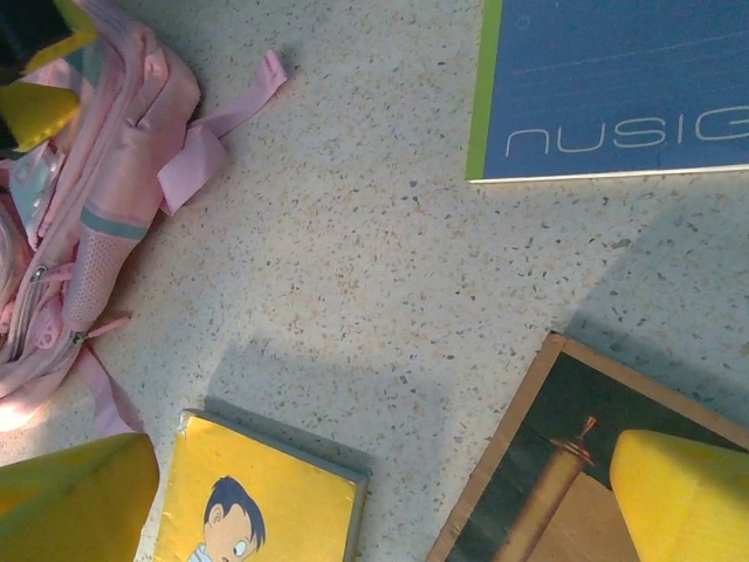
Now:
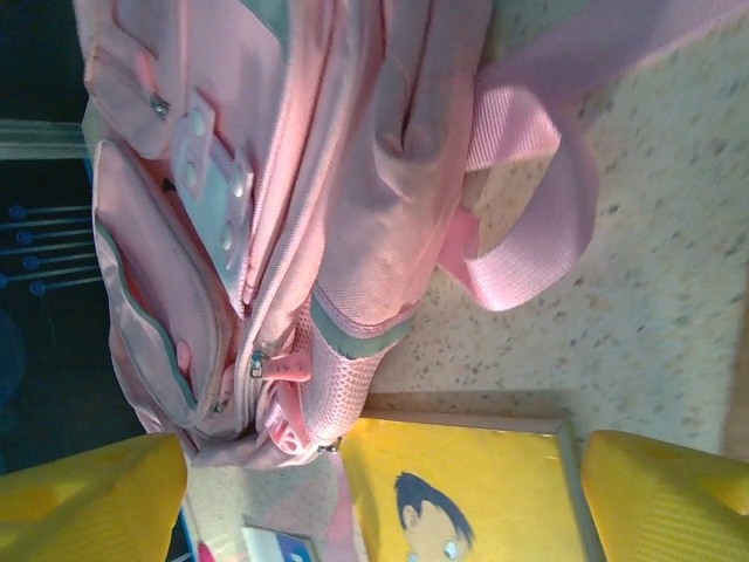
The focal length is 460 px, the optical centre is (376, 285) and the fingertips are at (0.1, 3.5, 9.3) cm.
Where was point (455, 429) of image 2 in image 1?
[288, 457]
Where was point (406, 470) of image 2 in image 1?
[231, 475]
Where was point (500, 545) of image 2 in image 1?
[283, 552]
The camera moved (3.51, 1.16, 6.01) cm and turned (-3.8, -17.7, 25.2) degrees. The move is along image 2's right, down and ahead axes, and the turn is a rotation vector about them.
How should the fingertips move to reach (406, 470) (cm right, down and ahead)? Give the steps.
Same point in image 1: (231, 475)
Lens distortion: small
Corrected for the turn = (231, 475) rotated by (3.8, 17.7, -25.2) degrees = (458, 449)
Parallax in x = 458 − 406 = 52 px
Pixels from centre = 458 − 376 = 82 px
Depth = (focal length × move right − pixels from centre × move ahead) / parallax = (460 × 3.51 − 82 × 6.01) / 52 = (1614.6 − 492.82) / 52 = 1121.78 / 52 = 21.6 cm
Right of the camera = (x − centre x) × depth / focal length = (406 − 376) × 21.6 / 460 = 1.4 cm
Down from the camera = (y − centre y) × depth / focal length = (470 − 285) × 21.6 / 460 = 8.7 cm
From the fingertips = (right, down, depth) − fingertips = (1.4, 8.7, 21.6) − (0.1, 3.5, 9.3) = (1.3, 5.2, 12.3) cm
Would the fingertips close on that exact spot? no
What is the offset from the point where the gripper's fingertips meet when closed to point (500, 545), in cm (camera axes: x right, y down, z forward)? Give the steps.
Same point in image 1: (283, 552)
Lens distortion: small
Corrected for the turn = (283, 552) rotated by (3.8, 17.7, -25.2) degrees = (537, 502)
Parallax in y = 502 − 545 = -43 px
Pixels from centre = 502 − 285 = 217 px
Depth = (focal length × move down − pixels from centre × move ahead) / parallax = (460 × 1.16 − 217 × 6.01) / (-43) = (533.6 − 1304.17) / (-43) = -770.57 / (-43) = 17.9 cm
Right of the camera ≈ 4.9 cm
Down from the camera ≈ 10.3 cm
From the fingertips = (right, down, depth) − fingertips = (4.9, 10.3, 17.9) − (0.1, 3.5, 9.3) = (4.8, 6.8, 8.6) cm
Would the fingertips close on that exact spot? no
